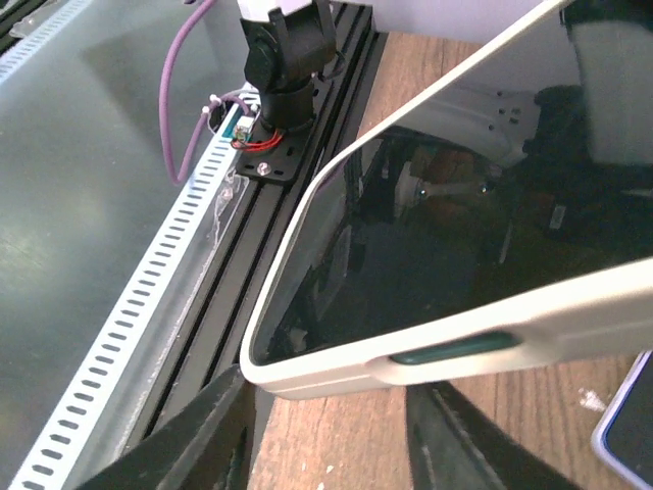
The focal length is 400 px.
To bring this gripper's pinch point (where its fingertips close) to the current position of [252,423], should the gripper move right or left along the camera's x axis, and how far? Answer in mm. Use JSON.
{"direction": "left", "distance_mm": 18}

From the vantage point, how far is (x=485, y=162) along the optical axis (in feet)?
0.23

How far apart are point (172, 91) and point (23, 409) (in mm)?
411

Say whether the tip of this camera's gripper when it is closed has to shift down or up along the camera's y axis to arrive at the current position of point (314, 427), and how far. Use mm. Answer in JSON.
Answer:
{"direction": "down", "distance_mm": 112}

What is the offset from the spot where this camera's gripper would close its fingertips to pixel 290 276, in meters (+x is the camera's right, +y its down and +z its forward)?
(-0.010, -0.027, 0.002)

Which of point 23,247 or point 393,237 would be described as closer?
point 393,237

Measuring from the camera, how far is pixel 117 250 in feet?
1.34

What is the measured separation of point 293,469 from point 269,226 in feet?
0.75

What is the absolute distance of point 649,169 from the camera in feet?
0.15

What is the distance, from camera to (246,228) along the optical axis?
42.2 cm

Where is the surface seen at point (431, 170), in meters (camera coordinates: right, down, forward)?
(0.022, -0.015, 0.082)

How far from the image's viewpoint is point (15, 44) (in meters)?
0.60

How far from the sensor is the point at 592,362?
0.34 meters

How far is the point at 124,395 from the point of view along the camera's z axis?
331 mm

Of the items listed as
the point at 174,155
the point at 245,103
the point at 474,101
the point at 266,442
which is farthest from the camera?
the point at 245,103

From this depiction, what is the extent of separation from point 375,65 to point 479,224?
1.870 feet

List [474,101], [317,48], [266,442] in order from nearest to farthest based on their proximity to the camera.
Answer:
[474,101] < [266,442] < [317,48]

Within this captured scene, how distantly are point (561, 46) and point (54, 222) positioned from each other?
48.8 cm

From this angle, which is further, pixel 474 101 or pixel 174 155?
pixel 174 155

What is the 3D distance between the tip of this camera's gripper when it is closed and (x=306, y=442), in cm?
25.0

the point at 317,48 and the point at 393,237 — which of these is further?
the point at 317,48

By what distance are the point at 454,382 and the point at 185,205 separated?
324 millimetres

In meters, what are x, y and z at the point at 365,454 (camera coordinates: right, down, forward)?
(0.032, 0.163, 0.308)

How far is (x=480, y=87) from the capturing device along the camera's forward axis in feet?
0.29

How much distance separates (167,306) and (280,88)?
0.25m

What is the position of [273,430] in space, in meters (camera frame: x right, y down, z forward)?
(-0.041, 0.149, 0.318)

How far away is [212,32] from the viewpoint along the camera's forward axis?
2.029 feet
